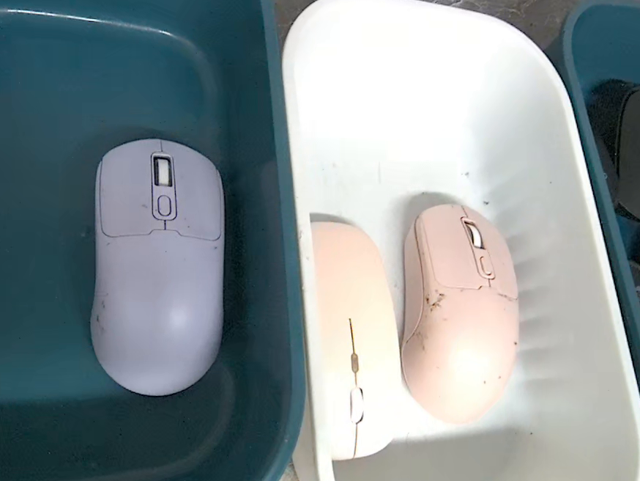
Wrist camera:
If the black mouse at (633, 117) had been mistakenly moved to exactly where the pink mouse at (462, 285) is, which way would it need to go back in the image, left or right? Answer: right
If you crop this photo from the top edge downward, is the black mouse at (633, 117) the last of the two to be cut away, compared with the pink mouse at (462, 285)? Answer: no
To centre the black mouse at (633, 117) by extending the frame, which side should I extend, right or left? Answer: right
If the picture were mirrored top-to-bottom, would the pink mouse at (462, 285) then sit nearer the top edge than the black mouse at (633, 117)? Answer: yes
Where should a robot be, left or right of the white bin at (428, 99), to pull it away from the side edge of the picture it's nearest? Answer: left
